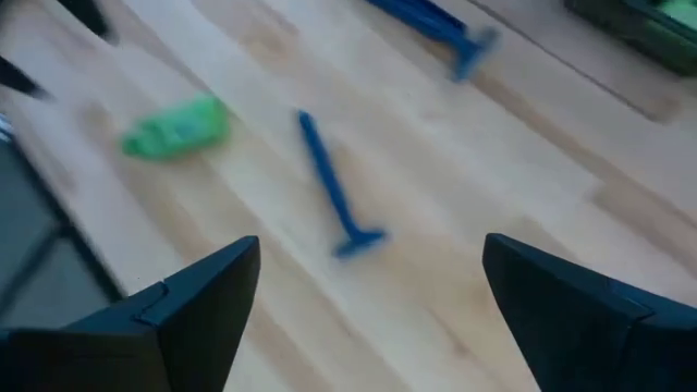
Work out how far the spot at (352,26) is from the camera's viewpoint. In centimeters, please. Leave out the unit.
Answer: 27.3
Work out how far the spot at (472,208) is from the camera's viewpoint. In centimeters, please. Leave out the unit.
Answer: 23.5
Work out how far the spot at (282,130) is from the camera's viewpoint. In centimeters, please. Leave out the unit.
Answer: 28.3
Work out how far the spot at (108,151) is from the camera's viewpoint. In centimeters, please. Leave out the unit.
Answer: 33.8
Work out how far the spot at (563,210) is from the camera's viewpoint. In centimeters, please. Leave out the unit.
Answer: 21.9
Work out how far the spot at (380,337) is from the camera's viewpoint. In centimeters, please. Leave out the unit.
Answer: 24.6
